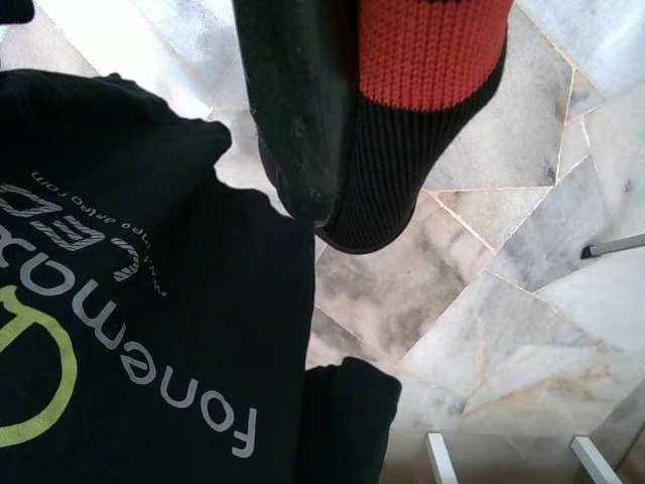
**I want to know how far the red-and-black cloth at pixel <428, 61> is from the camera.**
6.1 centimeters

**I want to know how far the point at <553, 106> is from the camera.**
67.7 centimeters

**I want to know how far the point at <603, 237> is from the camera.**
79.8 centimeters

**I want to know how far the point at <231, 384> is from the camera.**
24.8 centimeters

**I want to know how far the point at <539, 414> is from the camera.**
103.1 centimeters

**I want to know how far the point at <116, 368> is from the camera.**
19.0 centimeters

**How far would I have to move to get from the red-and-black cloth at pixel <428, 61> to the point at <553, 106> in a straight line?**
75.3 centimeters

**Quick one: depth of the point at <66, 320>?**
17.8 centimeters

